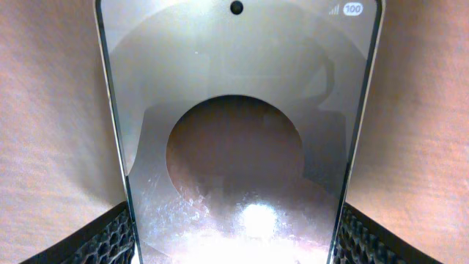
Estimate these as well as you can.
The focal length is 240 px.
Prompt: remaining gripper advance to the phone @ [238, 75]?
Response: 7 mm

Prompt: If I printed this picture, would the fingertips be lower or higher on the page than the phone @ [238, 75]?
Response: Lower

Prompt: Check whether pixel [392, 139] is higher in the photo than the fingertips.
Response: Yes

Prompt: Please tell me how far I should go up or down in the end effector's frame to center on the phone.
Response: Up: 55 mm

